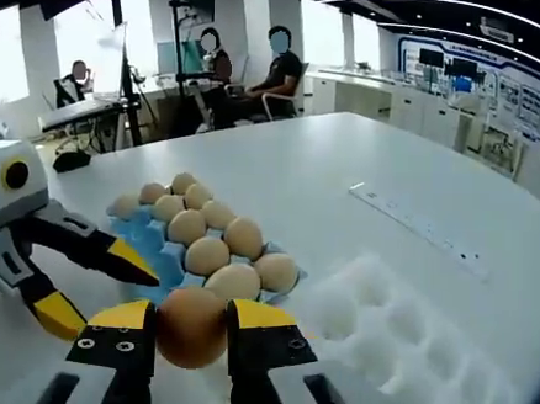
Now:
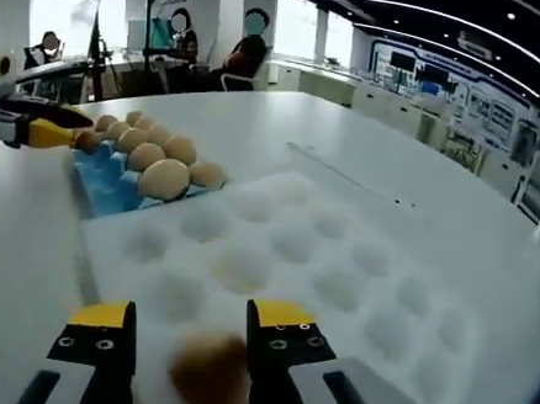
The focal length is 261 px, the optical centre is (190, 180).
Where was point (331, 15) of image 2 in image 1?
[355, 17]
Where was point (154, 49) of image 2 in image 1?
[187, 74]
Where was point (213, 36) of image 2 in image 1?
[245, 52]
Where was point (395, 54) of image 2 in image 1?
[422, 51]
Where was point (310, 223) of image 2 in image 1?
[385, 324]
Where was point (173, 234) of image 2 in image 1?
hidden
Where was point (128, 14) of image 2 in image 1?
[156, 36]
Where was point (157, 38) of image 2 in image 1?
[188, 62]
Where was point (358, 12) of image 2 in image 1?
[381, 12]
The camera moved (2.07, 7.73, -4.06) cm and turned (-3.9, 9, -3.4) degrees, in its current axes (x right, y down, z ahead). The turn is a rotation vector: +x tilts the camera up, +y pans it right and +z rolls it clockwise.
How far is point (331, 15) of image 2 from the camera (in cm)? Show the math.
Same point in image 1: (355, 17)
Lens distortion: too large to triangulate
Estimated depth ≈ 532.5 cm
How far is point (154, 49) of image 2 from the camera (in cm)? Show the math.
Same point in image 1: (187, 74)
Lens distortion: too large to triangulate
Estimated depth ≈ 177.5 cm
